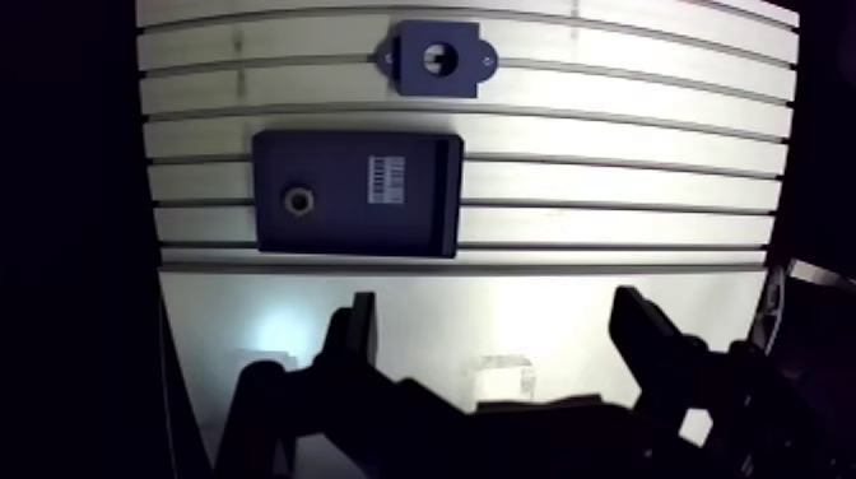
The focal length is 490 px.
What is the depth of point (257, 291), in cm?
54.0
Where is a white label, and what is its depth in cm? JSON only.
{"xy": [385, 164], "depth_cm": 49.6}
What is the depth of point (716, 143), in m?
0.494
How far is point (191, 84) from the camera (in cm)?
46.4
